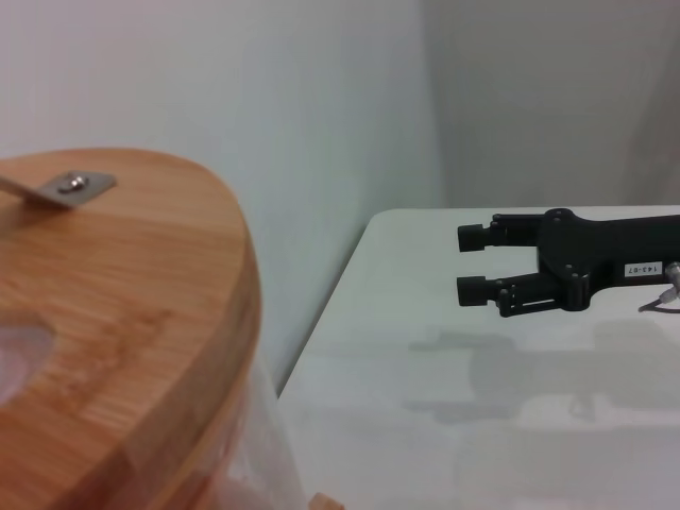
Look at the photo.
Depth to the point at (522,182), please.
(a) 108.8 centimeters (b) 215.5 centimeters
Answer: (a)
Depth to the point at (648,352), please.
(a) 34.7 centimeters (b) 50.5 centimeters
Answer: (b)
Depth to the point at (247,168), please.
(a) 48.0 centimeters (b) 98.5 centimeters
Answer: (a)
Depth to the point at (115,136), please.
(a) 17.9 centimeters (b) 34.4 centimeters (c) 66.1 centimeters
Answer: (b)
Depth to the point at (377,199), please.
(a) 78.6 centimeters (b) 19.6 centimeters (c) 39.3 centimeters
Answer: (a)
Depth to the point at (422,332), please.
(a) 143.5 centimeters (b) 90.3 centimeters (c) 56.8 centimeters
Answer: (c)
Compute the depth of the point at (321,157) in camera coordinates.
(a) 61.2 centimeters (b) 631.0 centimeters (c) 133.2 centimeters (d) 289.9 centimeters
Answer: (a)
